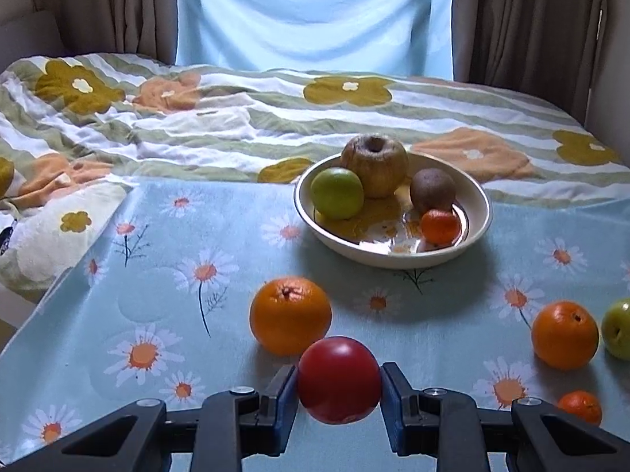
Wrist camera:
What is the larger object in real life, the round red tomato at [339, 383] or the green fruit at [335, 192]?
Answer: green fruit
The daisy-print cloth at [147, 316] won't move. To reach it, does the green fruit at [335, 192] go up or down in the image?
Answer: down
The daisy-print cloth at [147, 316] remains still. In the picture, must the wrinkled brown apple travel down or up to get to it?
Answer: down
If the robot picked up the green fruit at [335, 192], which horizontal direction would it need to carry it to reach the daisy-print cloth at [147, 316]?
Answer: left
